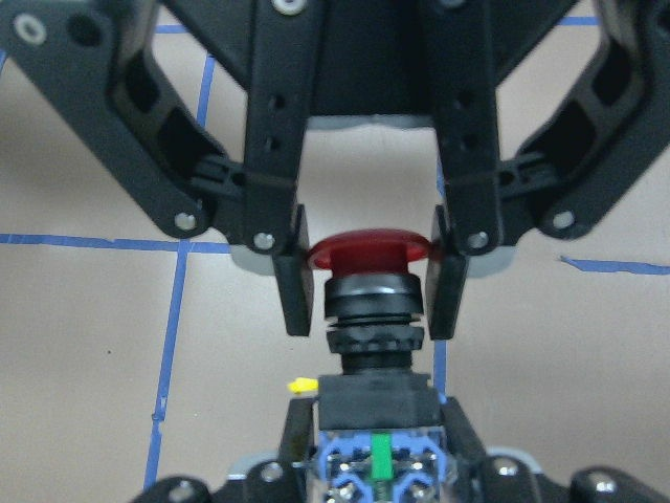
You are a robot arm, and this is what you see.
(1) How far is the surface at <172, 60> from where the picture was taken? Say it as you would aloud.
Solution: Fifty-one centimetres
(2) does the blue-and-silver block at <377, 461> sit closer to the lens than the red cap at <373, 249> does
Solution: Yes
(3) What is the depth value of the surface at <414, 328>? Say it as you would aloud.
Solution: Fourteen centimetres
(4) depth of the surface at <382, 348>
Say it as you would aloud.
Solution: Fourteen centimetres
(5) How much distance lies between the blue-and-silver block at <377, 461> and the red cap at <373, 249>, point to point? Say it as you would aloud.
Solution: Six centimetres
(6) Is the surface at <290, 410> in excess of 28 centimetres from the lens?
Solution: No
